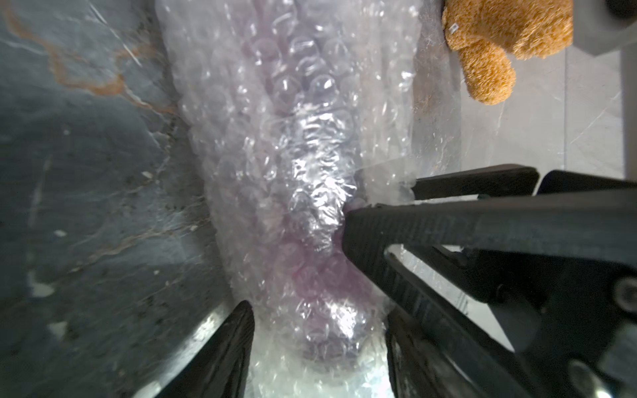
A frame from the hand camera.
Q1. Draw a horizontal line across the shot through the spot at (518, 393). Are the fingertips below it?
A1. No

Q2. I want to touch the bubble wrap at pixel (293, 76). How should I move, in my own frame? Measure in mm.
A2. Left 7mm, up 86mm, forward 10mm

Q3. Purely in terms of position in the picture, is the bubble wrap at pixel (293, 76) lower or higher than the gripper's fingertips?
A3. Higher

